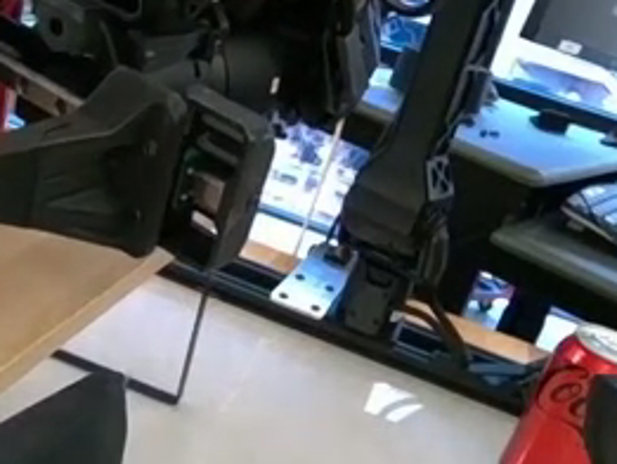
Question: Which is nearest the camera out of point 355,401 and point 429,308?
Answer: point 355,401

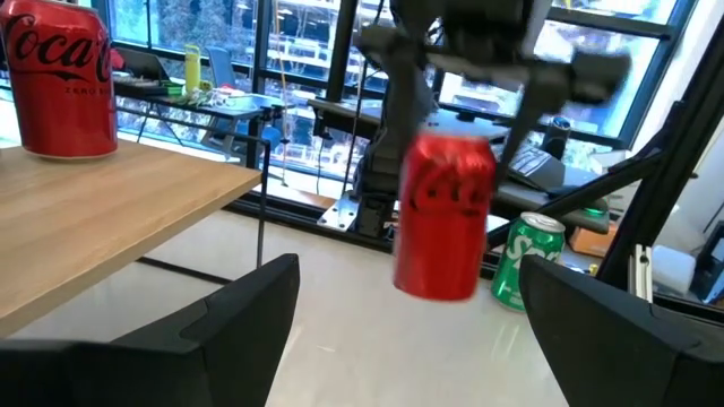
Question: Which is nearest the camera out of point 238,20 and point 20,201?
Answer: point 20,201

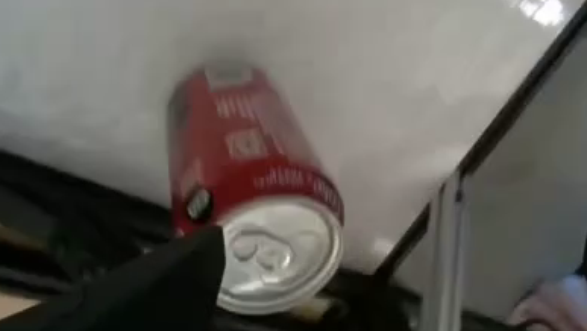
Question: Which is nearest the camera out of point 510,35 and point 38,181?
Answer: point 38,181

